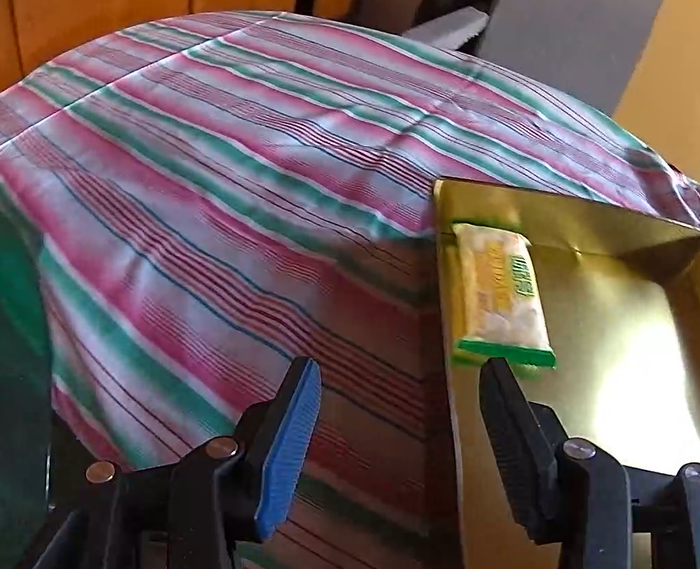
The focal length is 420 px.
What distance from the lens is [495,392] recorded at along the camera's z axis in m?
0.096

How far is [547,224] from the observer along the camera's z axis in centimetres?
28.7

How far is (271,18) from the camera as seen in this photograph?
1.813 ft

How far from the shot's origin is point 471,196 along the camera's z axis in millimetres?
271

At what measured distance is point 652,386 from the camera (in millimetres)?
233

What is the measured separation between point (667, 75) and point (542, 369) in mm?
903

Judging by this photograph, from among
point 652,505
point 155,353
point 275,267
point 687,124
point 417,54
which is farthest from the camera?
point 687,124

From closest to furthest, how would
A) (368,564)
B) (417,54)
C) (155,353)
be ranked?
(368,564), (155,353), (417,54)

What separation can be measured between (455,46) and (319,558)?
2.683 feet

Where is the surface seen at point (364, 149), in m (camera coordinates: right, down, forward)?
(0.011, -0.117, 0.354)

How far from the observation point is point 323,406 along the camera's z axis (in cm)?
21.2

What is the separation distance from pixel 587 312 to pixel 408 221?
149 mm

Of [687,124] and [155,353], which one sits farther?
[687,124]

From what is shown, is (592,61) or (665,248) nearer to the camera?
(665,248)

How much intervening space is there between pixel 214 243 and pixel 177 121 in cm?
16.8

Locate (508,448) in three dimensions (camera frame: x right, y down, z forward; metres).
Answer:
(0.033, 0.036, 0.082)

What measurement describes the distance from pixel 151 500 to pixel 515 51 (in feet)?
3.495

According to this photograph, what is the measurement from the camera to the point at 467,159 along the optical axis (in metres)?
0.367

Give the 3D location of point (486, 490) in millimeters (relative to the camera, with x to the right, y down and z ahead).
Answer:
(67, 108, 191)

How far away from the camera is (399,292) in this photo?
265mm

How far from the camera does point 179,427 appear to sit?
0.192 meters

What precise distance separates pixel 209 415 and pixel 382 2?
1368 millimetres

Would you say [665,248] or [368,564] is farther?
[665,248]
